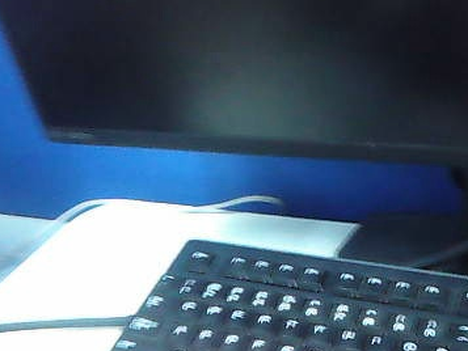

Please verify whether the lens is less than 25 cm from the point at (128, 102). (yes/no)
no
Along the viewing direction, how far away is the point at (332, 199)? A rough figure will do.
51 cm
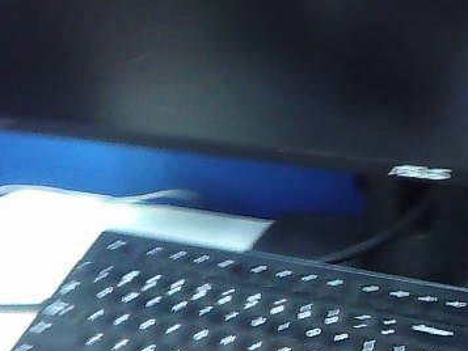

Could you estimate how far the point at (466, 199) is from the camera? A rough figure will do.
38 cm
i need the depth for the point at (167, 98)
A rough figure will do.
37 cm
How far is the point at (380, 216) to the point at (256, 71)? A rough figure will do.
14 cm
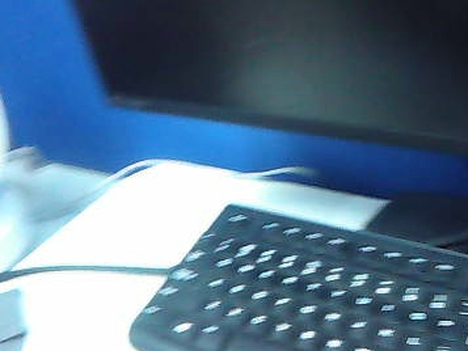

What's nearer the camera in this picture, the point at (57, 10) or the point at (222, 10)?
the point at (222, 10)
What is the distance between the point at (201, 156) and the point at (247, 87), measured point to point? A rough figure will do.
25 cm
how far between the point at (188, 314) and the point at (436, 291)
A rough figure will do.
17 cm
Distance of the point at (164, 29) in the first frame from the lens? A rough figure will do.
33 cm
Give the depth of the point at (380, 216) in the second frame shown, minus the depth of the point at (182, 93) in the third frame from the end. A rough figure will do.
5 cm
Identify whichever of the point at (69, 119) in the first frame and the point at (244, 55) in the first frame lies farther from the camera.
the point at (69, 119) in the first frame
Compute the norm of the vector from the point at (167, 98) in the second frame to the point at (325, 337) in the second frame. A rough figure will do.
18 cm
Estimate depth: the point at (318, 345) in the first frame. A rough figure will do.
35 cm
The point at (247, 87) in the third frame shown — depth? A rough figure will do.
39 cm
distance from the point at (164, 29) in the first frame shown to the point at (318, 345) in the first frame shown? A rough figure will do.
20 cm
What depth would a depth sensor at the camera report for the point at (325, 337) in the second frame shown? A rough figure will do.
37 cm
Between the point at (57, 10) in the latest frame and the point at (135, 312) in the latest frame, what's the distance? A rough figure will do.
32 cm
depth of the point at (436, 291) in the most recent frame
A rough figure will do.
38 cm
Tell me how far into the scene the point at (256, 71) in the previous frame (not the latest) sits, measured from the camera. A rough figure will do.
34 cm
